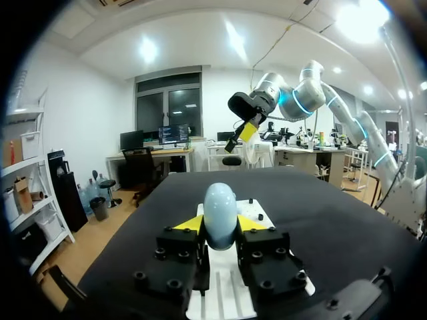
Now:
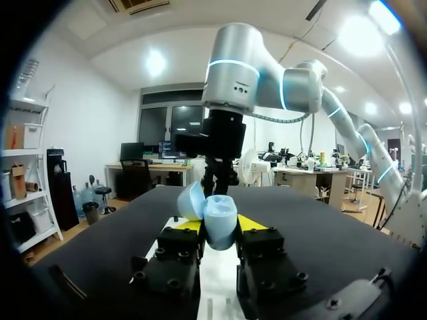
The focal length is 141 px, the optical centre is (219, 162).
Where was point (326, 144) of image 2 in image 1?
[324, 123]
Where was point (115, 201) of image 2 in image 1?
[119, 192]
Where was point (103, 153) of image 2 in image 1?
[102, 146]
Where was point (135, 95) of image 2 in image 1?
[129, 84]
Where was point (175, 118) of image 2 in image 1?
[171, 102]
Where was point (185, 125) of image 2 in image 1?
[182, 108]
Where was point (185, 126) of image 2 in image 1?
[181, 109]
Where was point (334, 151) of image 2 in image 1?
[333, 130]
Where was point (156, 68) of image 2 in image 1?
[150, 56]
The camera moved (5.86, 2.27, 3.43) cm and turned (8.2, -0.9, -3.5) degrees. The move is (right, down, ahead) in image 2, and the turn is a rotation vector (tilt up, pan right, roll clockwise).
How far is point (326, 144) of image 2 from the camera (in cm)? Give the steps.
Match in image 1: (324, 123)
Lens distortion: too large to triangulate
Depth by eye ~ 242.2 cm
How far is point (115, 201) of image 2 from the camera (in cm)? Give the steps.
Match in image 1: (119, 192)
Lens distortion: too large to triangulate
Depth by eye ~ 193.6 cm
